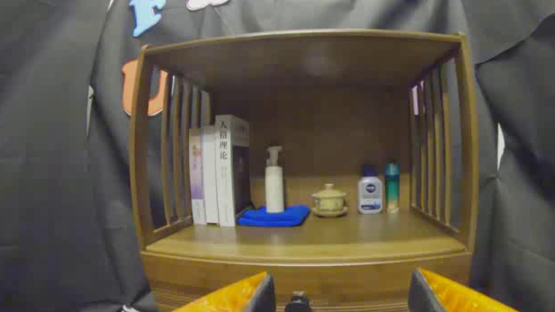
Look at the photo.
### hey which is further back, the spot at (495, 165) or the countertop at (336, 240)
spot at (495, 165)

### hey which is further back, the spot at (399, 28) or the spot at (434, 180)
spot at (399, 28)

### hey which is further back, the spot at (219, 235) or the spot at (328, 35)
spot at (219, 235)

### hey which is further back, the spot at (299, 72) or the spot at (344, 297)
spot at (299, 72)

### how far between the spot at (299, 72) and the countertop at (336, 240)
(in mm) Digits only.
403

